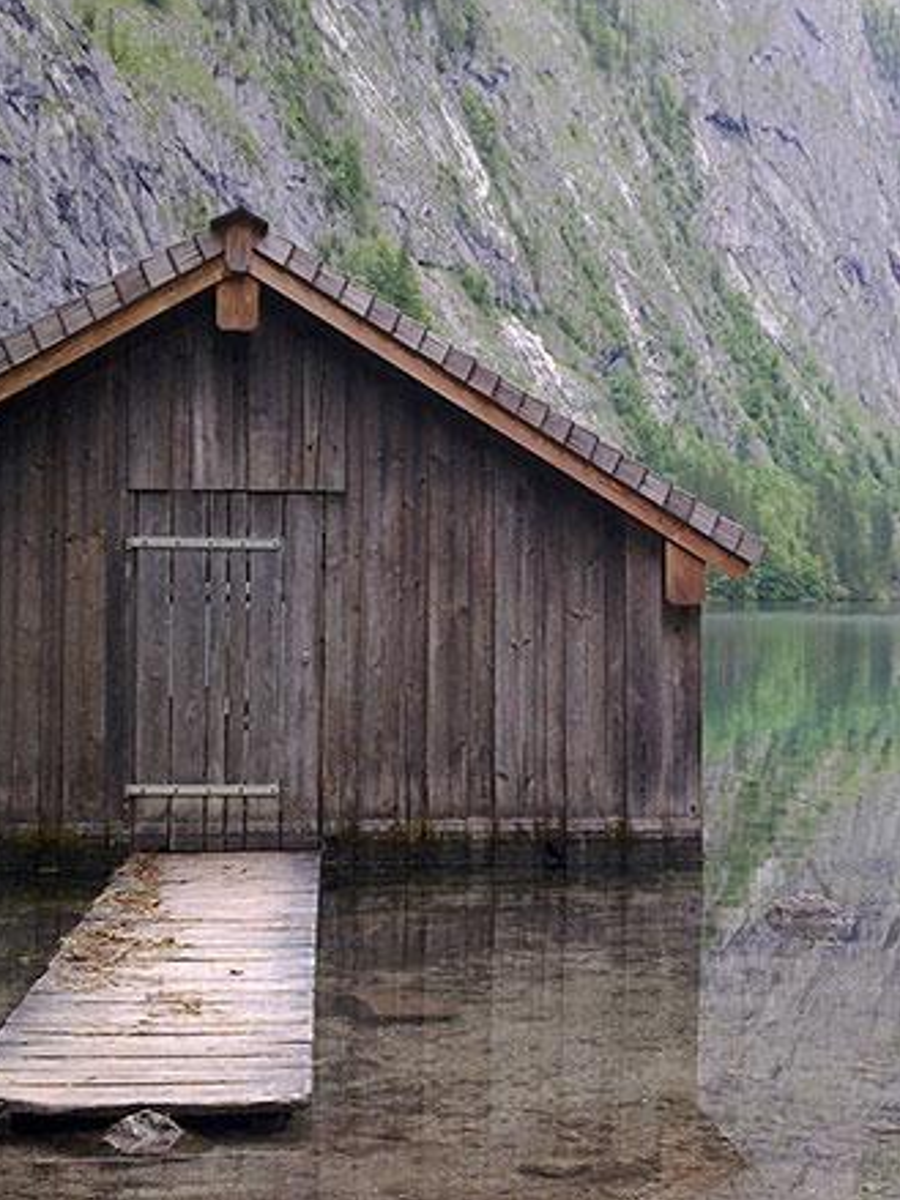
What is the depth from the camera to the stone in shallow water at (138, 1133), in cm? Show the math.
Edges: (103, 1136), (185, 1131)
True size parallel to the image plane ≈ 40.1 cm
Apparent size = √((185 − 103)² + (1136 − 1131)²) = 82 px
Focal length ≈ 2070 px
Depth = focal length × true size ÷ apparent size = 2070 × 40.1 ÷ 82 = 1012.3 cm
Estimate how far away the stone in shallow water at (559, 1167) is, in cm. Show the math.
Edges: (519, 1168), (590, 1168)
True size parallel to the image plane ≈ 34.8 cm
Apparent size = 590 − 519 = 71 px
Depth = focal length × true size ÷ apparent size = 2070 × 34.8 ÷ 71 = 1014.6 cm
